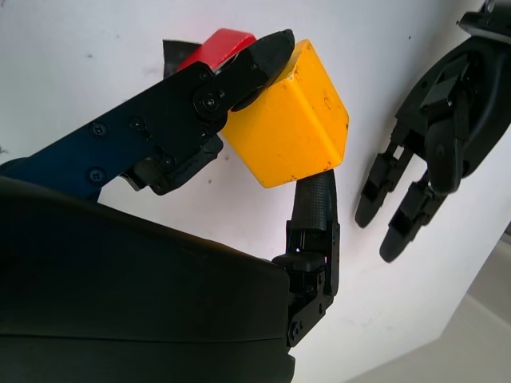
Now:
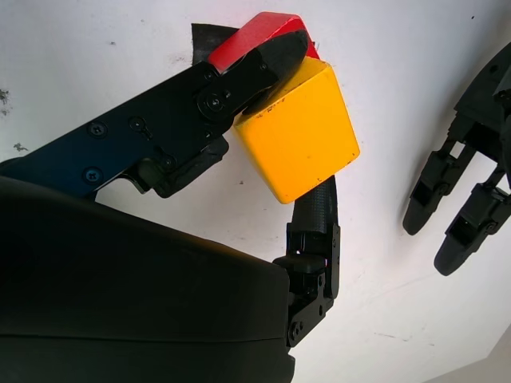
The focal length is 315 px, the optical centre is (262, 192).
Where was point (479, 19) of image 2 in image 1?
[414, 39]
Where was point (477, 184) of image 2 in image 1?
[413, 182]
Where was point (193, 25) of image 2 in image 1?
[164, 41]
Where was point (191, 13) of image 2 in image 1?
[161, 31]
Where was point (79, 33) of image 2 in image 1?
[59, 47]
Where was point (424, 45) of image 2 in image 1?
[368, 60]
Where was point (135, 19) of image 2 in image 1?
[111, 36]
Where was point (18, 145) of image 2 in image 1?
out of view
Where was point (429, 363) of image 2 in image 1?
[387, 346]
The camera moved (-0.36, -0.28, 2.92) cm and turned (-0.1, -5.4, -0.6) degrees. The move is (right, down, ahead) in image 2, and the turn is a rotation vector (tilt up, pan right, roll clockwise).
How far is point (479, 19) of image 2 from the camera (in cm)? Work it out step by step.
Same point in image 1: (414, 39)
Lens distortion: small
Without the rotation = (414, 39) rotated by (0.1, 5.4, 0.6) degrees = (454, 32)
Parallax in x = 454 - 479 = -25 px
Pixels from centre = 454 - 262 = 192 px
Depth = (focal length * move right - pixels from centre * move ahead) / parallax = (315 * (-0.36) - 192 * 2.92) / (-25) = (-113.4 - 560.64) / (-25) = -674.04 / (-25) = 27.0 cm
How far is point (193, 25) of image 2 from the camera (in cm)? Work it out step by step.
Same point in image 1: (164, 41)
Lens distortion: small
Without the rotation = (164, 41) rotated by (0.1, 5.4, 0.6) degrees = (197, 43)
Parallax in y = 43 - 25 = 18 px
Pixels from centre = 43 - 192 = -149 px
Depth = (focal length * move down - pixels from centre * move ahead) / parallax = (315 * (-0.28) - (-149) * 2.92) / 18 = (-88.2 - (-435.08)) / 18 = 346.88 / 18 = 19.3 cm
